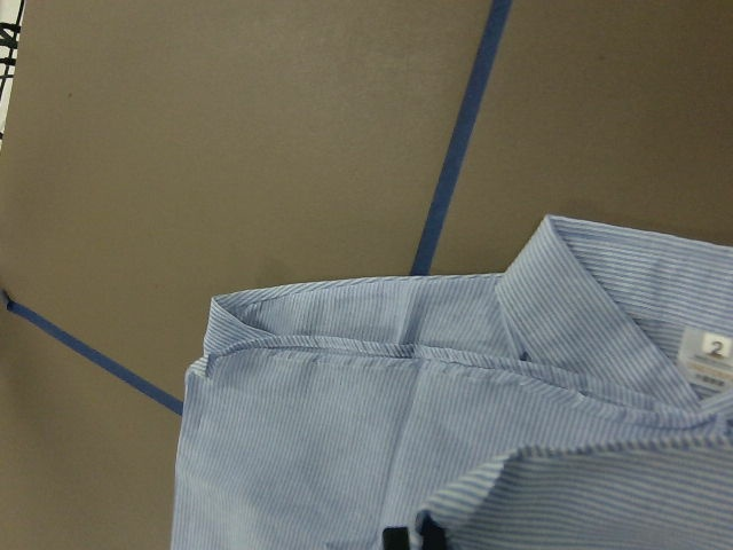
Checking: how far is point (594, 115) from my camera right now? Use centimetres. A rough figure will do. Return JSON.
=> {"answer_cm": 25}
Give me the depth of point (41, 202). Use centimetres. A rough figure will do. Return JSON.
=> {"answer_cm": 43}
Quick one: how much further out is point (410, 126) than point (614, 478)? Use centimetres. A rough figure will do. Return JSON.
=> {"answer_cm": 11}
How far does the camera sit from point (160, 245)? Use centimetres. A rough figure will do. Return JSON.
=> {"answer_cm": 37}
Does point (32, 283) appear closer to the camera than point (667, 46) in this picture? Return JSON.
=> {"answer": false}
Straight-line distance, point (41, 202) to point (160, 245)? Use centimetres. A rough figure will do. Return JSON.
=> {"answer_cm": 14}
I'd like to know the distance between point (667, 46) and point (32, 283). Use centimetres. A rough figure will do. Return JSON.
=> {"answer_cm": 48}
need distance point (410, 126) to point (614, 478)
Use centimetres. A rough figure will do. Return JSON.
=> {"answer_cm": 20}
